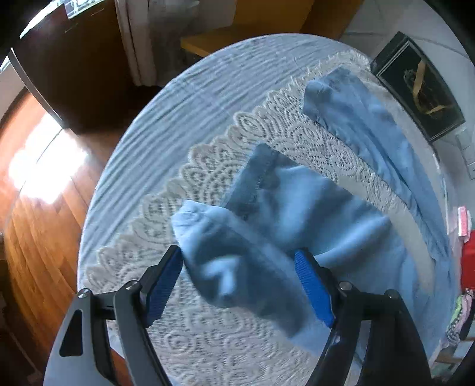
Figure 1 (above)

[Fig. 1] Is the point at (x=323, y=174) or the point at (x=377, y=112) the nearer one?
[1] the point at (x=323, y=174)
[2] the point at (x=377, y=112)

1

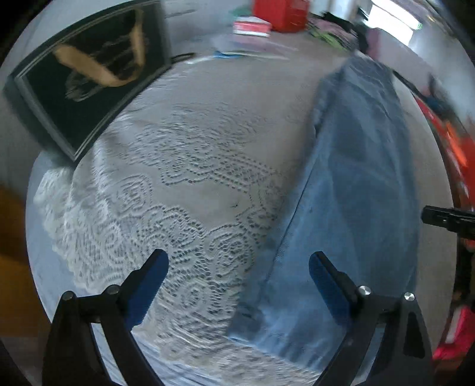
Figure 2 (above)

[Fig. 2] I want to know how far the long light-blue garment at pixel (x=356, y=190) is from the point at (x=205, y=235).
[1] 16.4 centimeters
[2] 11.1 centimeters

1

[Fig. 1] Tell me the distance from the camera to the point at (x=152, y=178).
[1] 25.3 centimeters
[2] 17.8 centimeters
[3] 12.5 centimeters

3

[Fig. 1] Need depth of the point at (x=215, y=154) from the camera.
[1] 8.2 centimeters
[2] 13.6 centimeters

2

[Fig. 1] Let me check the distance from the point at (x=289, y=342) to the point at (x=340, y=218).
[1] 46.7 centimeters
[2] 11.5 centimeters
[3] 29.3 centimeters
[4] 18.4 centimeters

2

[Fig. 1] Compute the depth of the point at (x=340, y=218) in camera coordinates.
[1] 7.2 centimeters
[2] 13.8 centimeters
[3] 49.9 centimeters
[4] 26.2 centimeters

2

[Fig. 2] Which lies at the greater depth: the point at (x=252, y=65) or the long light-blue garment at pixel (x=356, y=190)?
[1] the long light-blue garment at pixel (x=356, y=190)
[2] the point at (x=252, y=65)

2

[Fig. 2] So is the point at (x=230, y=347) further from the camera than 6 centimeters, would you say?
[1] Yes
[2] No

1

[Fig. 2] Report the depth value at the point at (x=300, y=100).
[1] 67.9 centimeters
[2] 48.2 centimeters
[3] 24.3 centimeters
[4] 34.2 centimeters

3

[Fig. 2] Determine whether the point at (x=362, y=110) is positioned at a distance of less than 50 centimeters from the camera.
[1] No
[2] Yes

2

